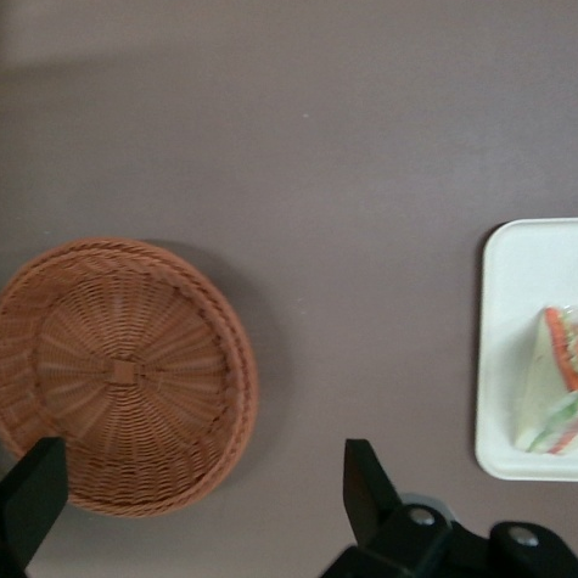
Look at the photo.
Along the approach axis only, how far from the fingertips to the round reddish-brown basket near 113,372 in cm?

The round reddish-brown basket near 113,372: 33.4 centimeters.

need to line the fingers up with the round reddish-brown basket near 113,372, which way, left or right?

For the round reddish-brown basket near 113,372, it's left.

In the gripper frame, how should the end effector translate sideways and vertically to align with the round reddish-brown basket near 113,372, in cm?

Move 12.6 centimeters to the left and 9.0 centimeters down.

